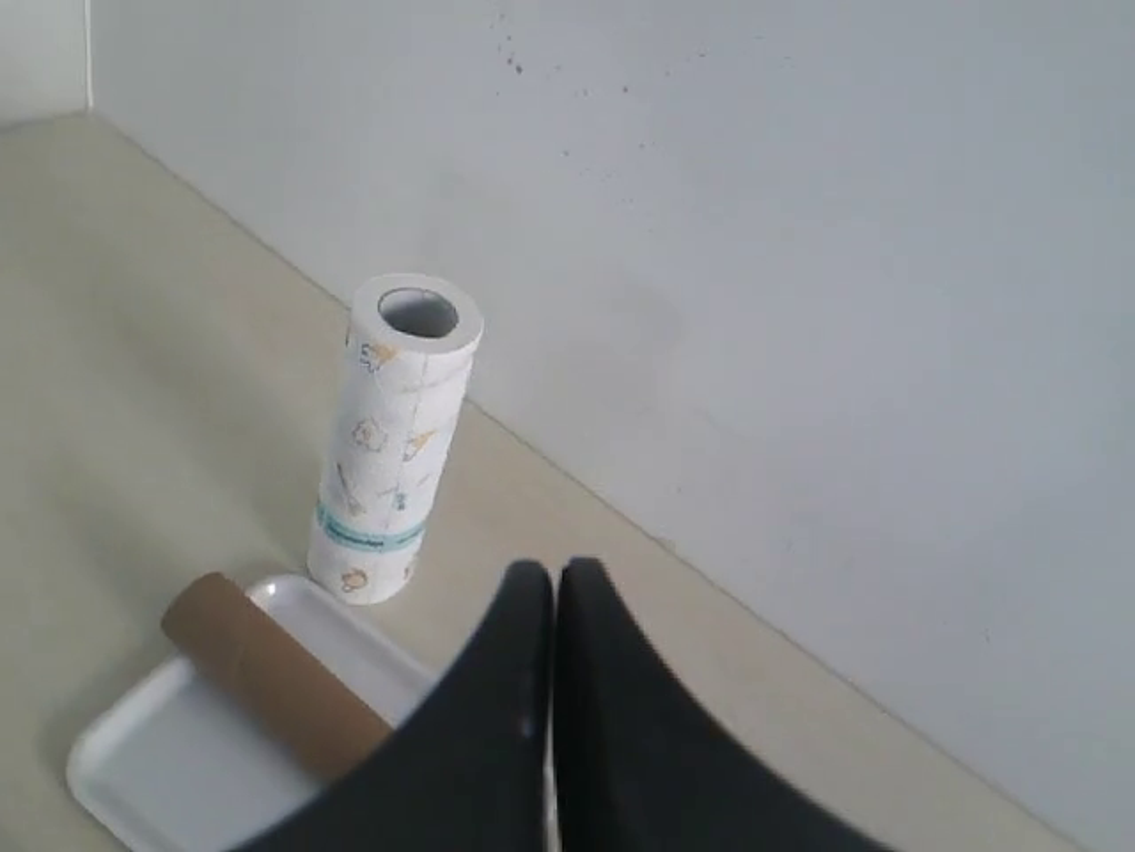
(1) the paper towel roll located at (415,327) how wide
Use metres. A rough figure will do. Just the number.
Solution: 0.07
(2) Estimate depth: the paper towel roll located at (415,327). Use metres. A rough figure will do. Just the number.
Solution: 0.57
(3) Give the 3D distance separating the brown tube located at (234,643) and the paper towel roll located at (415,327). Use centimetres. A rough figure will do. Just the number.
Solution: 23
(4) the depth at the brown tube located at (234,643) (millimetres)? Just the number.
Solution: 563
